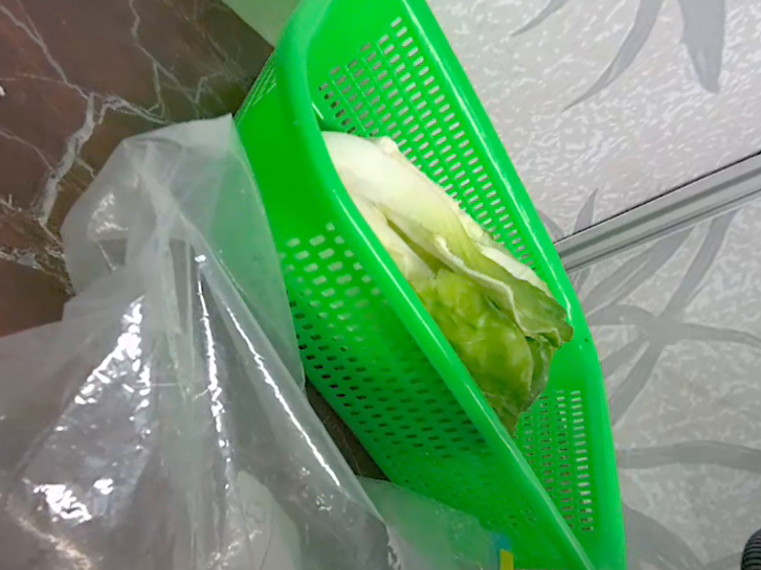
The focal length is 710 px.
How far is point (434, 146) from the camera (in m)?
0.513
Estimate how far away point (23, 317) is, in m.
0.261
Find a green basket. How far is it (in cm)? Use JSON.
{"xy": [359, 73], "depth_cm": 48.8}
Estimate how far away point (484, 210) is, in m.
0.536
